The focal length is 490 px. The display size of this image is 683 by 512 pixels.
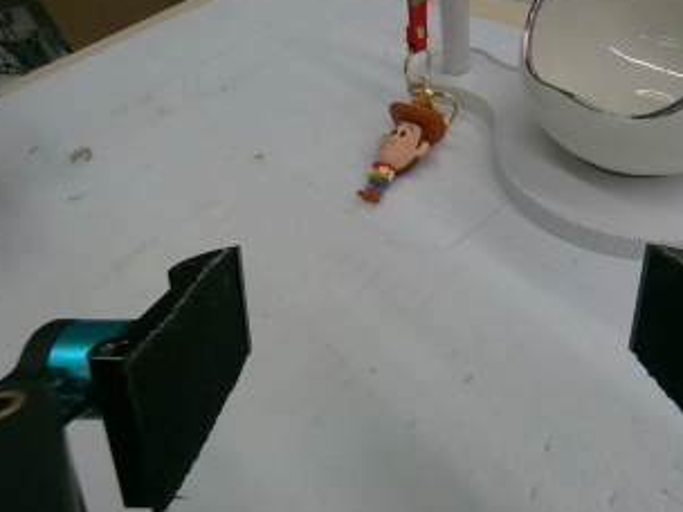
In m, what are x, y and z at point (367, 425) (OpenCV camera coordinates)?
(0.012, 0.073, 0.211)

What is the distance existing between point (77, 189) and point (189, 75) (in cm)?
15.7

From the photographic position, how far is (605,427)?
0.619 feet

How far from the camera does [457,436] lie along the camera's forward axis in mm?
200

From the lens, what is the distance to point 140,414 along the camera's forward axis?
68mm

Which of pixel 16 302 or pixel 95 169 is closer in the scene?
pixel 16 302

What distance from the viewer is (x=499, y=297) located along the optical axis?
23.8 cm

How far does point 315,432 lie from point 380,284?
0.272 feet

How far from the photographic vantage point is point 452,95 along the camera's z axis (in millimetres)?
345

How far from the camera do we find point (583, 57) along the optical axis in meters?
0.273

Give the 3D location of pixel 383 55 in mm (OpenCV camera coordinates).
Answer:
(36, -173, 416)

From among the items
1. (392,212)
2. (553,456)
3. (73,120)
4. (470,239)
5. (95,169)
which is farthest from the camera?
(73,120)

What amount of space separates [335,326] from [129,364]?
0.184m

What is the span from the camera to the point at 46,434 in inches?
2.23

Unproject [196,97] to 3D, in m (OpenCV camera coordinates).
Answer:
(-0.124, -0.137, 0.433)

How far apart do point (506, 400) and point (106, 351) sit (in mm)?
178

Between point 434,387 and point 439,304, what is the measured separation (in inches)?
1.77

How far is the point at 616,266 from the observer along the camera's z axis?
0.773 feet

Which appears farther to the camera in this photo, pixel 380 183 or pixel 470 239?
pixel 380 183

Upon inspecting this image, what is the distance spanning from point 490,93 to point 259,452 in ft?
0.879

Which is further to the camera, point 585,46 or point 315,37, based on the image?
point 315,37

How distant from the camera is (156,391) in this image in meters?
0.071

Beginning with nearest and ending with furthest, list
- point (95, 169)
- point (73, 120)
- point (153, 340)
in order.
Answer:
1. point (153, 340)
2. point (95, 169)
3. point (73, 120)
